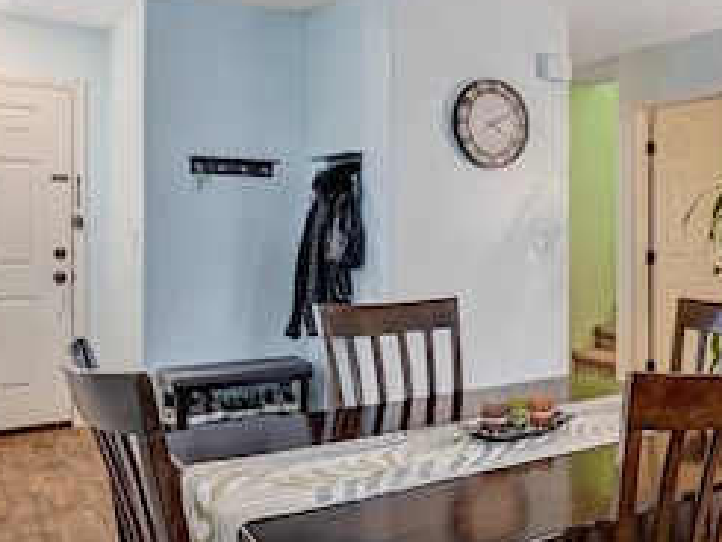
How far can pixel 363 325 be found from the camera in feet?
7.75

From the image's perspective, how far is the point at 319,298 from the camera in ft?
13.3

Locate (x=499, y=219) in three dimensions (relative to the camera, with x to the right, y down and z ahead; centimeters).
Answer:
(71, -26, 398)

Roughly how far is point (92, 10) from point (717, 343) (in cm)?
382

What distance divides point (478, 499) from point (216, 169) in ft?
10.4

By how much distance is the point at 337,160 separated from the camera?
4137 mm

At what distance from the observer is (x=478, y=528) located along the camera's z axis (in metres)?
1.33

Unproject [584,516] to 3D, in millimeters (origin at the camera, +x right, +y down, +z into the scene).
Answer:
(382, 411, 1333)

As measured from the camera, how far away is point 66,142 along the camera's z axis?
5067 mm

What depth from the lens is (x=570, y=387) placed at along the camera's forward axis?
2.37 metres

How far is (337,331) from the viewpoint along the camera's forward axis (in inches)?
92.5

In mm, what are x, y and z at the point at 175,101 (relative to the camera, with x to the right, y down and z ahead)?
(-867, -852, 4273)

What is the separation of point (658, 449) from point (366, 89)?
102 inches

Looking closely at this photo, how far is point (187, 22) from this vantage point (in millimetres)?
4287

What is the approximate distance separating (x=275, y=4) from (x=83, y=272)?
1.94 m

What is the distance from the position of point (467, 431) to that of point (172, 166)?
9.13 feet

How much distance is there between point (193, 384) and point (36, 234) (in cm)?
164

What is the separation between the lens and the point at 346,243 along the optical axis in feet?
13.0
